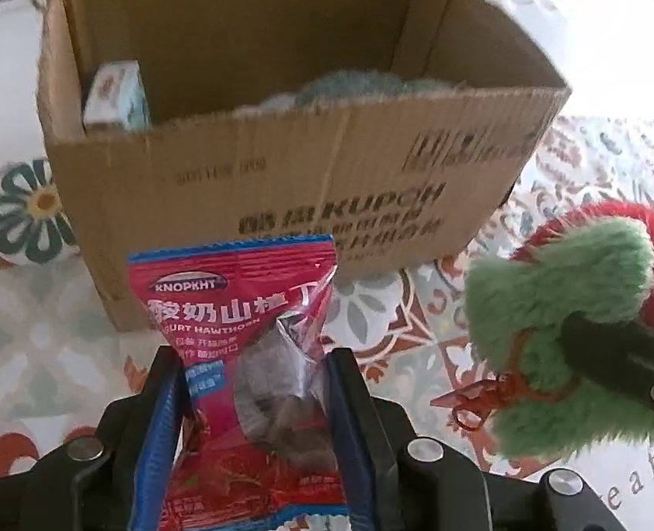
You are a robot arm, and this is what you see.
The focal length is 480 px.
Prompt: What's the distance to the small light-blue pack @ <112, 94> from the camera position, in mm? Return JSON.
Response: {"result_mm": 232}

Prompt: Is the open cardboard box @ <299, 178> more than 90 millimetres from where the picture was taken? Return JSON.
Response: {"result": true}

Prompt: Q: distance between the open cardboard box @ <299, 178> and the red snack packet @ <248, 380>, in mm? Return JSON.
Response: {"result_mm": 96}

